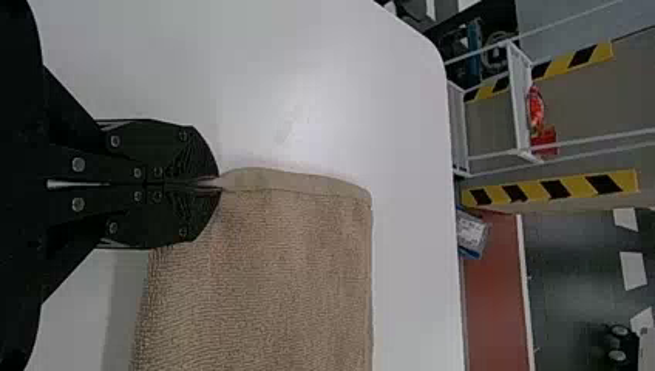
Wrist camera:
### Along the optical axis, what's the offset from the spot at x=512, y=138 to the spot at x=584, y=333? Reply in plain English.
The offset in depth of the spot at x=584, y=333 relative to the spot at x=512, y=138 is 1.42 meters.

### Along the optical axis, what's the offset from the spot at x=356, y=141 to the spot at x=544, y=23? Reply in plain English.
The offset in depth of the spot at x=544, y=23 relative to the spot at x=356, y=141 is 1.49 meters.

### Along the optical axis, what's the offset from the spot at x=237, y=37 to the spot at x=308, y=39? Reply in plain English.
The offset in depth of the spot at x=308, y=39 relative to the spot at x=237, y=37 is 0.04 meters.

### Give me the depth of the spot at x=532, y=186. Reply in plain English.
The depth at the spot at x=532, y=186 is 1.72 meters.

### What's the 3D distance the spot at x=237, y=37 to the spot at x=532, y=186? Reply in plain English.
The distance from the spot at x=237, y=37 to the spot at x=532, y=186 is 1.87 meters.

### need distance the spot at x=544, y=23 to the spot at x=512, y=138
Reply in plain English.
Going straight from the spot at x=544, y=23 to the spot at x=512, y=138 covers 0.63 meters.

